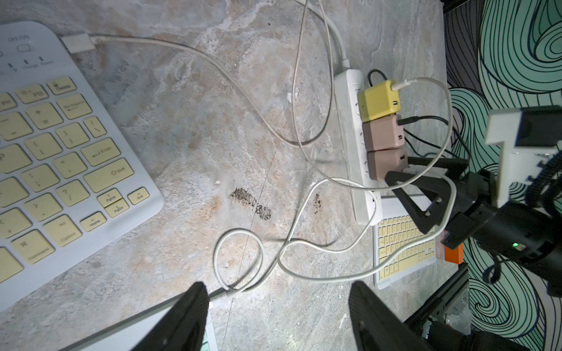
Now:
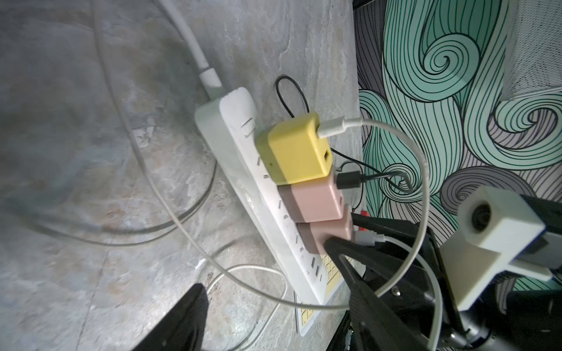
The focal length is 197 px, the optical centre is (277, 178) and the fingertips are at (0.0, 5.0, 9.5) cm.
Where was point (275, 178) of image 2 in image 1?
[363, 116]
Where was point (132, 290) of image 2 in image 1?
[281, 181]
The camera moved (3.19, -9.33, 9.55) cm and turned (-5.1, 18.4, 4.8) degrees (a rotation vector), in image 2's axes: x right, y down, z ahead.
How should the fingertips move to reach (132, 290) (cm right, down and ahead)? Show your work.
Match in image 1: (281, 181)
Lens distortion: small
Corrected for the turn = (281, 181) rotated by (5.1, -18.4, -4.8) degrees = (215, 165)
Parallax in y = 165 − 290 = -125 px
Pixels from centre = 165 − 178 = -13 px
Depth = (focal length × move down − pixels from centre × move ahead) / parallax = (197 × (-9.33) − (-13) × 9.55) / (-125) = (-1838.01 − (-124.15)) / (-125) = -1713.86 / (-125) = 13.7 cm
Right of the camera ≈ -10.0 cm
Down from the camera ≈ 7.3 cm
From the fingertips = (right, down, depth) − fingertips = (-10.0, 7.3, 13.7) − (0.0, 5.0, 9.5) = (-10.0, 2.3, 4.2) cm
Between the fingers? no
